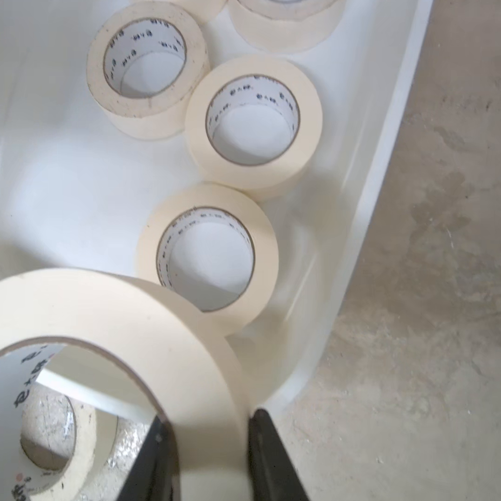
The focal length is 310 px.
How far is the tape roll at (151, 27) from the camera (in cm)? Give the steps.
Real size: about 12.1 cm
Edges: (118, 128), (173, 5)
Size in the image = sqrt((173 - 118)^2 + (128 - 5)^2) = 135 px
Distance from the camera = focal length * real size / size in the image = 310 * 12.1 / 135 = 27.8 cm
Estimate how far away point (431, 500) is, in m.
0.239
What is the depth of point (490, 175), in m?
0.275
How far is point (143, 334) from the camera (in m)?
0.086
